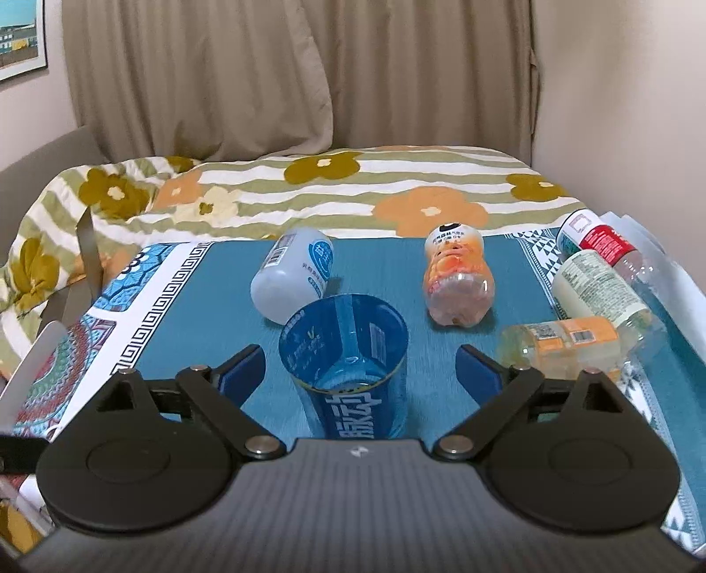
A string stretched from the spot at <280, 199> to the spot at <432, 137> would measure 77.6 cm.
From the look of it, the spot at <275, 120> is 122.9 cm from the camera.
The distance from the camera to the spot at <432, 137> is 132.5 cm.
